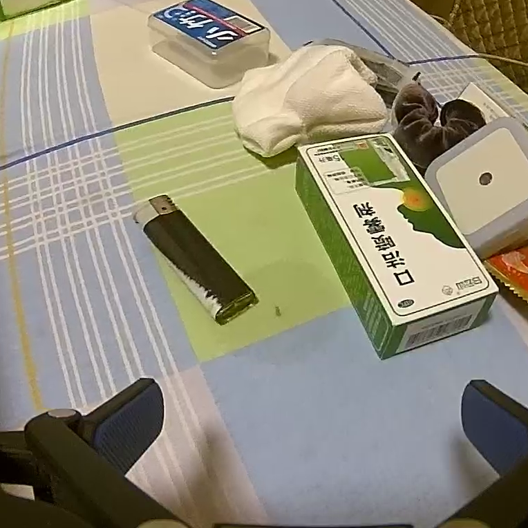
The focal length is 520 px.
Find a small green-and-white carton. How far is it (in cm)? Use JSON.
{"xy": [414, 281], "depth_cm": 22.0}
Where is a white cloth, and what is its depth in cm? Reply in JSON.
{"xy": [318, 94], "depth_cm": 27.1}
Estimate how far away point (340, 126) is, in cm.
28.0
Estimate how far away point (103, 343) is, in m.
0.220
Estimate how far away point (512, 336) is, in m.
0.244
